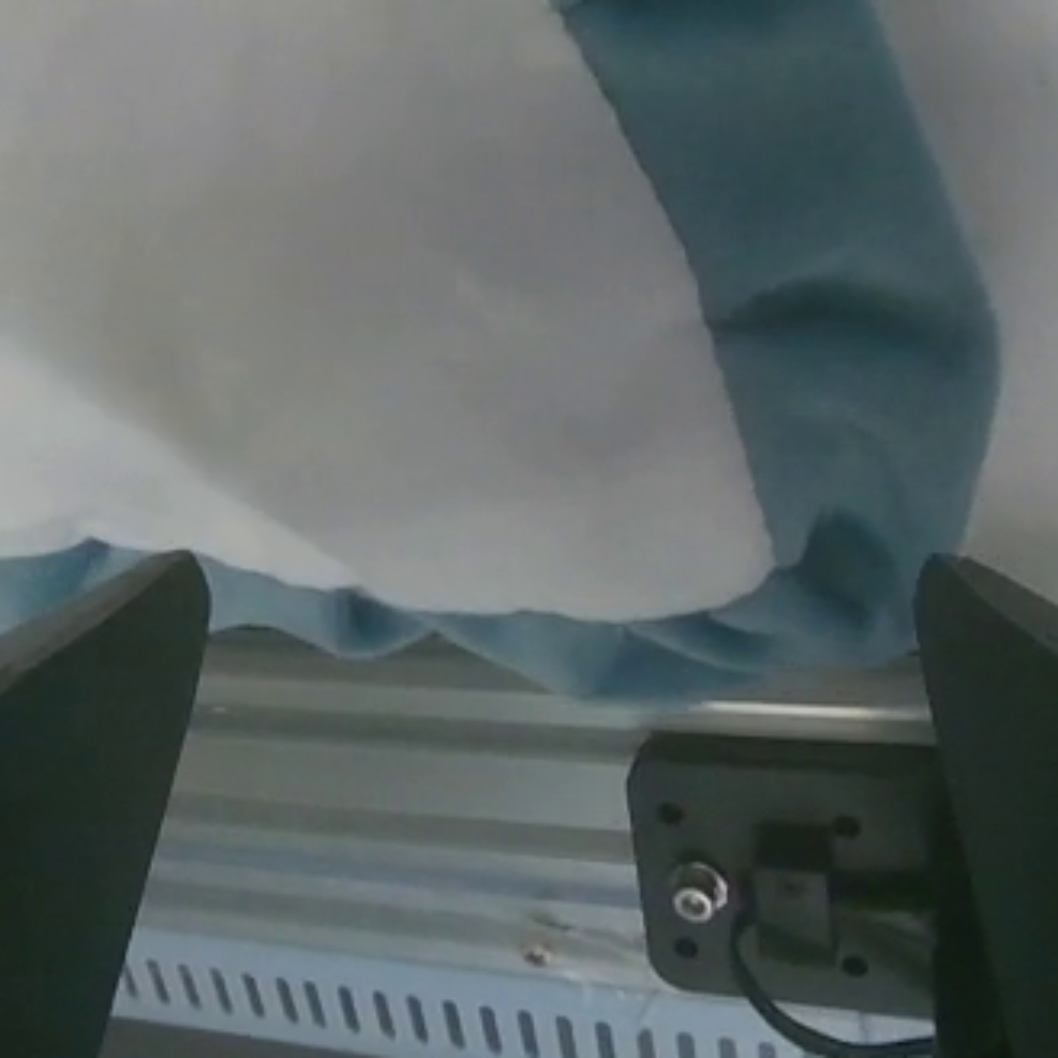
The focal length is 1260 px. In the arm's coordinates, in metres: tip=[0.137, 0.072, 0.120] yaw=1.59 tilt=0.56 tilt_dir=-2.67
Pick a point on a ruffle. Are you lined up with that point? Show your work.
Ruffle: at (821, 284)
Going straight down, the gripper lands at: (707, 305)
Gap right in the image ≈ 0.024 m
Gap up in the image ≈ 0.018 m
Image right, in the arm's axes = (cos(yaw), sin(yaw)) = (cos(1.59), sin(1.59)) = (-0.019, 1.000)
Image up, in the arm's axes = (-sin(yaw), cos(yaw)) = (-1.000, -0.019)
Move = gap right × image right + gap up × image up = 0.024 × (-0.019, 1.000) + 0.018 × (-1.000, -0.019) = (-0.018, 0.024) m
New position = tip + move = (0.137, 0.072) + (-0.018, 0.024) = (0.119, 0.096) m
Distance to move = √((-0.018)² + 0.024²) = 0.030 m
Lined up (within 0.02 m)? 0.030 ≥ 0.02, so no
